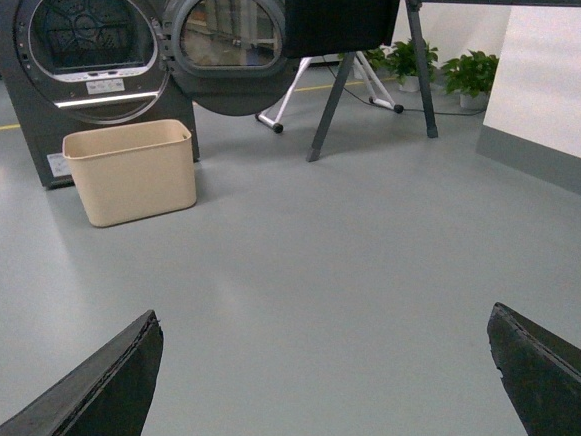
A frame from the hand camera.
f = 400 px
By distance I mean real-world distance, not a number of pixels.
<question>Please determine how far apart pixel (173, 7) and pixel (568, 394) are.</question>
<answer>Approximately 1.525 m</answer>
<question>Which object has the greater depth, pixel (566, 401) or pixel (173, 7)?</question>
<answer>Pixel (173, 7)</answer>
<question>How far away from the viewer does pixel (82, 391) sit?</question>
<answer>Approximately 0.069 m</answer>
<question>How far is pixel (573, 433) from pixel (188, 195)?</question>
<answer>Approximately 1.304 m</answer>
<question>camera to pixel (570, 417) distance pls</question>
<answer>Approximately 0.075 m</answer>
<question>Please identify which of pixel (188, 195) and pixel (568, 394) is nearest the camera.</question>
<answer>Pixel (568, 394)</answer>
